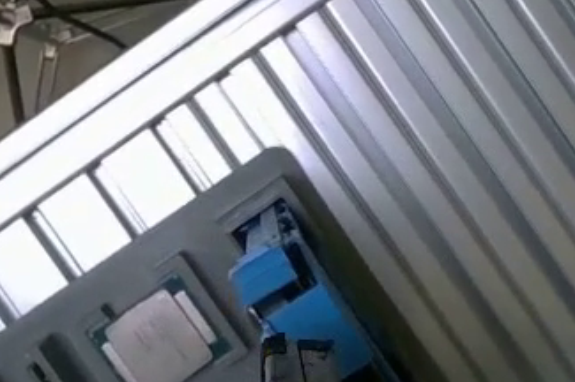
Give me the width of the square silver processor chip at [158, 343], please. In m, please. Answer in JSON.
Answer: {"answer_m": 0.047}
